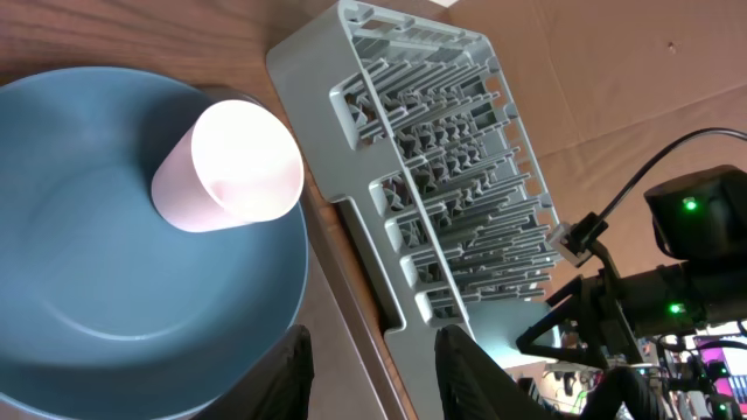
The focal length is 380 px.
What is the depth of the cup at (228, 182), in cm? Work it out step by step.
Physical size ~ 9.7 cm
Opposite edges: (188, 231), (279, 121)
Apparent size = sqrt((279 - 188)**2 + (231 - 121)**2) = 143 px
Depth = focal length * physical size / apparent size = 380 * 9.7 / 143 = 25.8 cm
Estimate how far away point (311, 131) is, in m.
0.382
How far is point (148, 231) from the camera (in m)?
0.255
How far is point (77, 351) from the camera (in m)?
0.208
